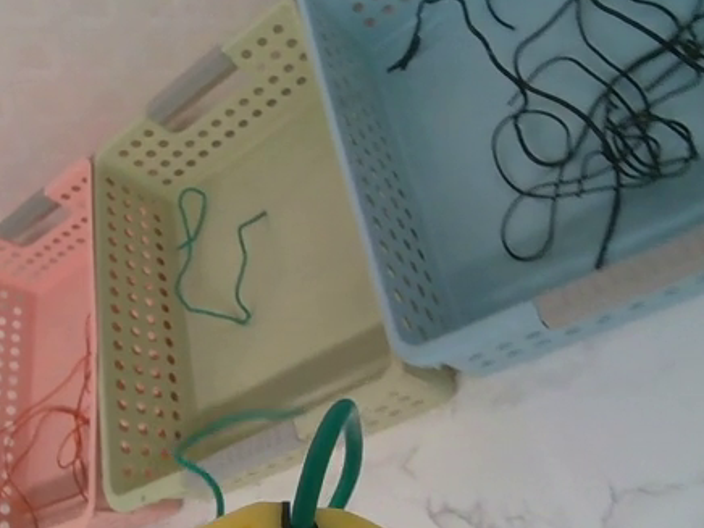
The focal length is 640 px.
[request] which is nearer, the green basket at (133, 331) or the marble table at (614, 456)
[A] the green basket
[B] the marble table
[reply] B
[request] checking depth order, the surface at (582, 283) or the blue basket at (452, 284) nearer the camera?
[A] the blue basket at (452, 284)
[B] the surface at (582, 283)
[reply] B
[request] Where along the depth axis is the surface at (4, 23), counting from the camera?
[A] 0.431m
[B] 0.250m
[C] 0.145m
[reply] A
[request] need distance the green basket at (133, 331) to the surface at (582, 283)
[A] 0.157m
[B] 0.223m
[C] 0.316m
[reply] C
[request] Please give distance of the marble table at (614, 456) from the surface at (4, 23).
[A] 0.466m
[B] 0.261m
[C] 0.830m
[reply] A
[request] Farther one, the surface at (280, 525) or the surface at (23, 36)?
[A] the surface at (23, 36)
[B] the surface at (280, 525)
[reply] A
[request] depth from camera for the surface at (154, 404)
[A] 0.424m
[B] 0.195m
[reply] A
